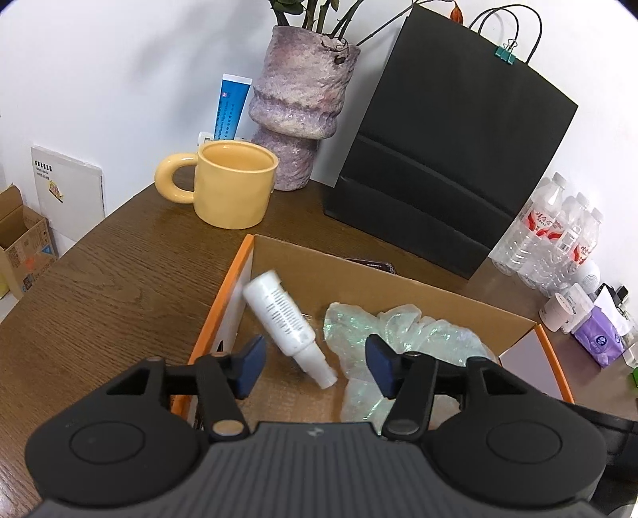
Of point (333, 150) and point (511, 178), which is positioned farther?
point (333, 150)

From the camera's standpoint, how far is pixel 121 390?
0.236 feet

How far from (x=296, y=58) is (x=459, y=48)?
204mm

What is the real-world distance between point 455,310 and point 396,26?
41.6cm

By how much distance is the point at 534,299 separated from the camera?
1.575 ft

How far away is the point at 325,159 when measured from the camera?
1.616ft

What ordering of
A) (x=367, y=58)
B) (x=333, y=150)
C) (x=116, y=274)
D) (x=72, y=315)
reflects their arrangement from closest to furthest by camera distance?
(x=72, y=315) → (x=116, y=274) → (x=367, y=58) → (x=333, y=150)

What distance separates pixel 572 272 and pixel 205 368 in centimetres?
68.2

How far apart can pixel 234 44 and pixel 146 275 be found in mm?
425

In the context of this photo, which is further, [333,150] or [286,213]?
[333,150]

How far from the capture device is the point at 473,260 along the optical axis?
0.412 meters

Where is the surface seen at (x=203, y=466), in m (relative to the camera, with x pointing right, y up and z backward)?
(-0.021, -0.038, -0.044)

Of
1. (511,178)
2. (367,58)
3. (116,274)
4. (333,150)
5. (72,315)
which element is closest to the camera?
(72,315)

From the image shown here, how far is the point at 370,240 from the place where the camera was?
1.375ft

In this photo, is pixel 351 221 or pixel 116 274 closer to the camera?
pixel 116 274

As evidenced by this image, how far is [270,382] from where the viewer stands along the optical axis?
0.705 feet

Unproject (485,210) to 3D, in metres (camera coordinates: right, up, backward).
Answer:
(0.235, 0.081, -0.362)

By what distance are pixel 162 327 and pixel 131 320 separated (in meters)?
0.029

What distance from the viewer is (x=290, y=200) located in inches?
17.00

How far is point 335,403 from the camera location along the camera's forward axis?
0.218 meters

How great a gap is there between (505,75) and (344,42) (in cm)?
20.6

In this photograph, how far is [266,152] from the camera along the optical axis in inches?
13.75

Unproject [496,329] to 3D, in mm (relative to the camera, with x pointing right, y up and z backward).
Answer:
(198, -68, -282)
